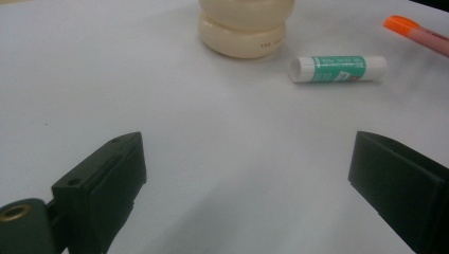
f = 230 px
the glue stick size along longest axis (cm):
9.8
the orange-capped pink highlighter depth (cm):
32.3
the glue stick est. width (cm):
2.4
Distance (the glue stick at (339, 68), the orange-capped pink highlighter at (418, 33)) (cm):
20.4
